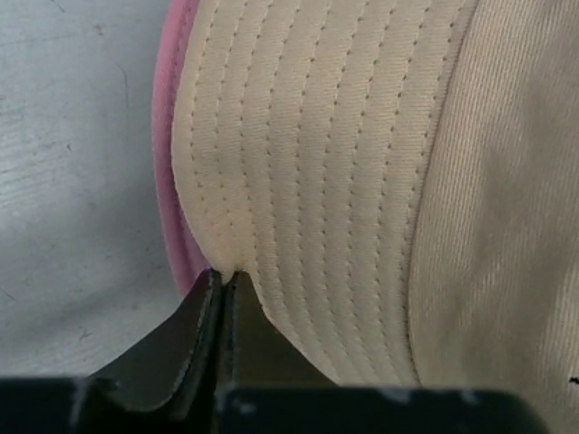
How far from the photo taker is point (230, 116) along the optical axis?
0.139 meters

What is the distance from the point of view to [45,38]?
0.716ft

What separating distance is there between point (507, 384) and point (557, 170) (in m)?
0.049

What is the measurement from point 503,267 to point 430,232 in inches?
0.67

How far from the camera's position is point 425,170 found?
126mm

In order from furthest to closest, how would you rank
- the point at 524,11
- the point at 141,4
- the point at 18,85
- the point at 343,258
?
the point at 141,4 > the point at 18,85 > the point at 343,258 > the point at 524,11

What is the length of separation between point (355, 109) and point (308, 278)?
4.6cm

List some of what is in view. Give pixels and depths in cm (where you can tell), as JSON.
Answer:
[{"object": "pink brim", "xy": [164, 155]}, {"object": "tan brim", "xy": [362, 86], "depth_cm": 12.8}]

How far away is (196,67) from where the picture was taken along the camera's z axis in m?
0.142

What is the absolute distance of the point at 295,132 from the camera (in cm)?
13.4

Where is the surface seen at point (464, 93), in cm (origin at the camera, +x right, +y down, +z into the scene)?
(3.8, -2.7, 12.2)

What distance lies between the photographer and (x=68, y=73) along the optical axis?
0.732ft

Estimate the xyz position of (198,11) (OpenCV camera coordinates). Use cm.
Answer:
(-2.4, -5.4, 14.2)

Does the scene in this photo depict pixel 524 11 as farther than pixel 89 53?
No

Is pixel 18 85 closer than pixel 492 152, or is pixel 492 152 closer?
pixel 492 152

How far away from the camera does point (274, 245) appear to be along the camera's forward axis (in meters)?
0.145

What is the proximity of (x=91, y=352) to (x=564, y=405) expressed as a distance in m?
0.179

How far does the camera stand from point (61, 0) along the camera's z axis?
0.222 metres
